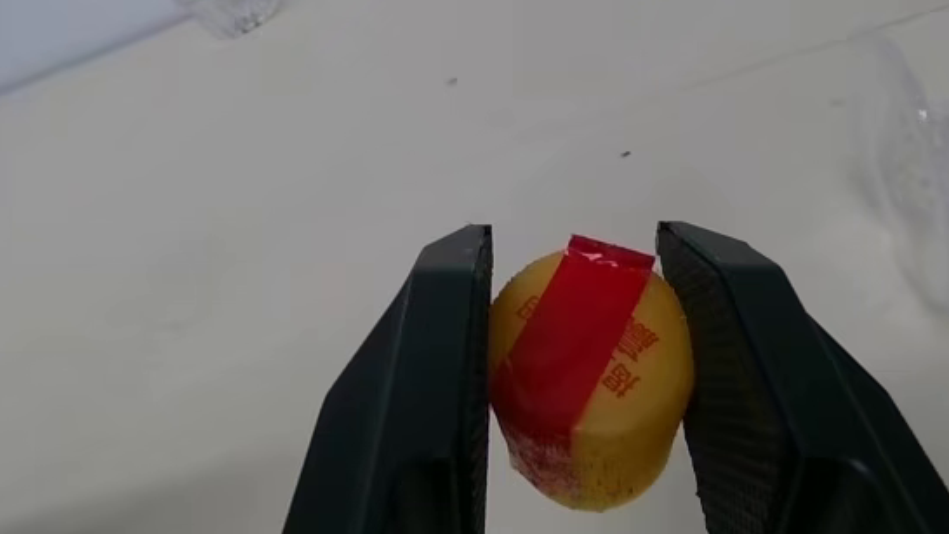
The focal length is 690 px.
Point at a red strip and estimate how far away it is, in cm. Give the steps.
Location: (544, 380)
Opposite edges: (512, 456), (609, 244)
Span in the image = √((609 − 512)² + (456 − 244)²) = 233 px
Physical span ≈ 2.8 cm
Depth = focal length × physical span ÷ span in the image = 690 × 2.8 ÷ 233 = 8.3 cm
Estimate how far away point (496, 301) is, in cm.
8.6
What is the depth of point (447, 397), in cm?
6.2
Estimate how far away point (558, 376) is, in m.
0.076
